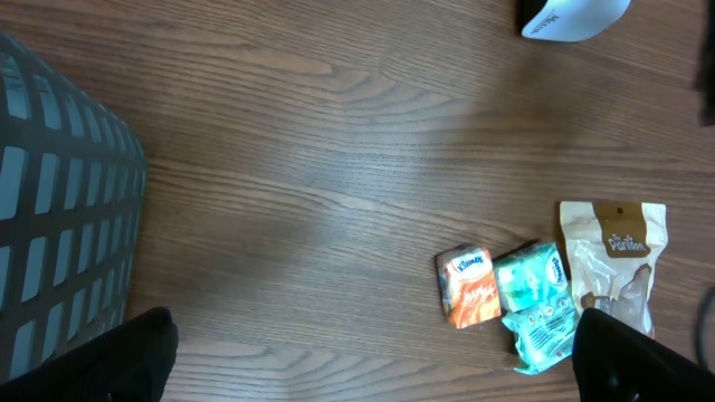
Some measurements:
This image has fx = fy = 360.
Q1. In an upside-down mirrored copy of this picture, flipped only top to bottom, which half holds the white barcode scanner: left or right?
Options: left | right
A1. right

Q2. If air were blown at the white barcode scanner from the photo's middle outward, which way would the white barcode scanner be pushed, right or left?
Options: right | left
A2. right

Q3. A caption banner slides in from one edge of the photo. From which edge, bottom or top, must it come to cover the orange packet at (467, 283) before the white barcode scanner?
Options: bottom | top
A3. bottom

